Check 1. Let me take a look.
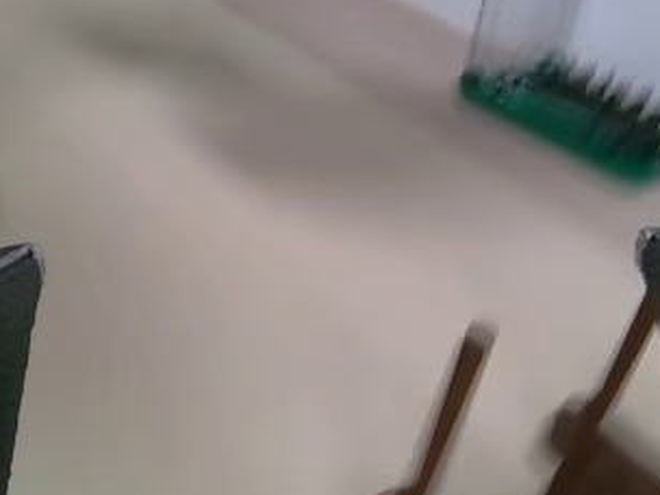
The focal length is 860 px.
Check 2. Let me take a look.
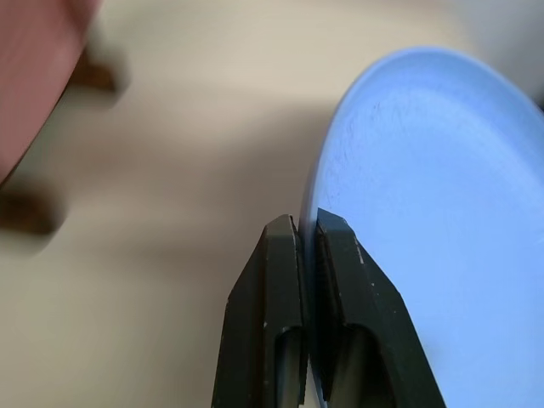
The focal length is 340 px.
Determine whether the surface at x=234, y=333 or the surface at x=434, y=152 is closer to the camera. The surface at x=234, y=333.
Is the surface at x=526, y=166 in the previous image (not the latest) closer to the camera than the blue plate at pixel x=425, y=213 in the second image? No.
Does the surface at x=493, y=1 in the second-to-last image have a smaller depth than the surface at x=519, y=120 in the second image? No.
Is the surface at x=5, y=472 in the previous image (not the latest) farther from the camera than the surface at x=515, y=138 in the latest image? No.
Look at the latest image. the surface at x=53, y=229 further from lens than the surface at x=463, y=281 Yes.
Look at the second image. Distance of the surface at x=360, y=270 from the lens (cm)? 6.8 cm.
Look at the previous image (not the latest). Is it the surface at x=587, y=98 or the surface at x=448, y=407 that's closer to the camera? The surface at x=448, y=407.
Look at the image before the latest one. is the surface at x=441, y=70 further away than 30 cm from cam Yes.
